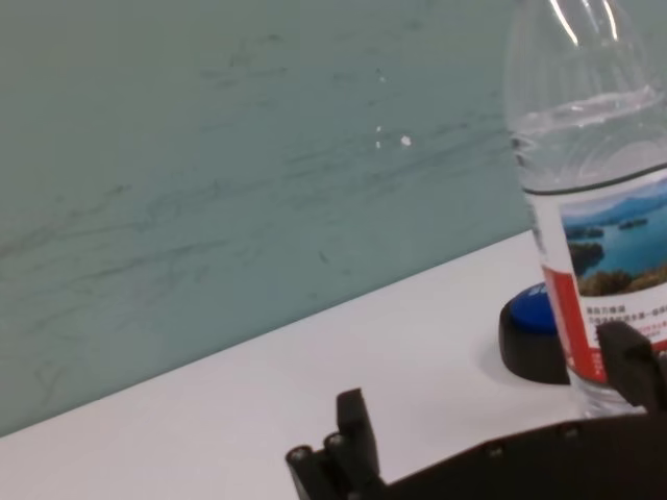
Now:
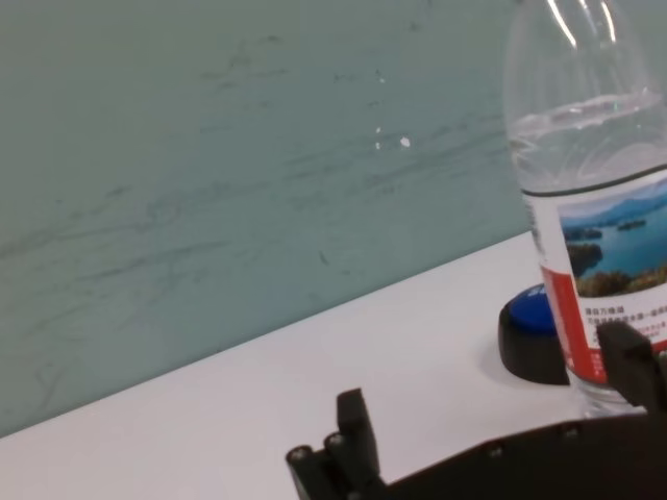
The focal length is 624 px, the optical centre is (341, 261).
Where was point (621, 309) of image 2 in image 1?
[622, 309]
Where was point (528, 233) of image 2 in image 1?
[529, 232]
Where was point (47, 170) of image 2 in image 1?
[47, 168]
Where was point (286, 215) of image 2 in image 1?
[286, 213]
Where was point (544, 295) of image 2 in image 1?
[545, 294]
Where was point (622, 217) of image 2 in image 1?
[624, 216]
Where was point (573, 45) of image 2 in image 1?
[575, 43]
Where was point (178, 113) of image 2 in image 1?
[178, 111]
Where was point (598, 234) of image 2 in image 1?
[600, 233]
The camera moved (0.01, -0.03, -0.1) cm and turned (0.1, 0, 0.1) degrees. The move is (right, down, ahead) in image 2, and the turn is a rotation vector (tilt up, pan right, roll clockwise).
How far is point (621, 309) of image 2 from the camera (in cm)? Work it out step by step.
In image 1: (622, 309)
Lens distortion: small
Without the rotation = (622, 309) rotated by (-0.1, 0, -0.1) degrees = (622, 310)
Disparity in x = 622 − 621 = 1 px, too small to triangulate
Depth by eye ≈ 26.0 cm
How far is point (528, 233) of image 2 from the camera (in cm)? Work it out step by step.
In image 1: (529, 232)
Lens distortion: small
Without the rotation = (529, 232) rotated by (-0.1, 0, -0.1) degrees = (529, 233)
Disparity in x = 529 − 528 = 1 px, too small to triangulate
Depth by eye ≈ 61.9 cm
